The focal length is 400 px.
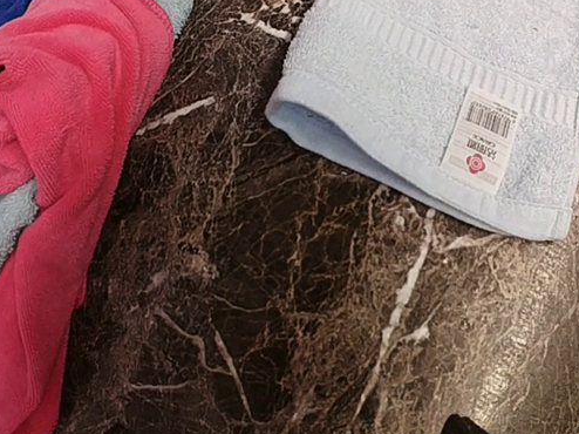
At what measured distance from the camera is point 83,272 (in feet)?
0.597

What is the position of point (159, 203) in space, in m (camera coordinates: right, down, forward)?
(-0.067, -0.007, 0.201)

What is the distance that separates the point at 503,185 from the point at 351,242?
7.6cm

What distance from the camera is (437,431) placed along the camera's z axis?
15.6 centimetres

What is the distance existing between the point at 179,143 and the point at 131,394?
134mm

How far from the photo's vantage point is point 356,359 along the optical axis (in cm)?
16.9

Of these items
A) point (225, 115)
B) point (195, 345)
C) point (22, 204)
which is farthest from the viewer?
point (225, 115)

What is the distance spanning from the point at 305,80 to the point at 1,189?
0.147m

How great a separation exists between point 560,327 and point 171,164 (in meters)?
0.212

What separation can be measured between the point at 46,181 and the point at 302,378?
5.51 inches

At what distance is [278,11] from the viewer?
0.216 m

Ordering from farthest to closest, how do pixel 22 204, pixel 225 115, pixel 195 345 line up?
1. pixel 225 115
2. pixel 195 345
3. pixel 22 204

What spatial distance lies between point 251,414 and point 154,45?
0.618 ft

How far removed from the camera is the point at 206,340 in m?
0.182

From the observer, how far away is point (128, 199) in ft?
0.670

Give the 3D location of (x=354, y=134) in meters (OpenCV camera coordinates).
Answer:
(0.028, -0.035, 0.167)

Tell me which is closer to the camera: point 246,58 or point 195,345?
point 195,345

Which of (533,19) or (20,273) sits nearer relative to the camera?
(20,273)

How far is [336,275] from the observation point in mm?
179

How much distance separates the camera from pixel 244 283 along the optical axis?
18.5cm

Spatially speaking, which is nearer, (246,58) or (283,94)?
(283,94)

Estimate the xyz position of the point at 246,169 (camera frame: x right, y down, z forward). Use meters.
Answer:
(-0.021, -0.023, 0.197)

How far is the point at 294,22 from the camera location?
212 mm
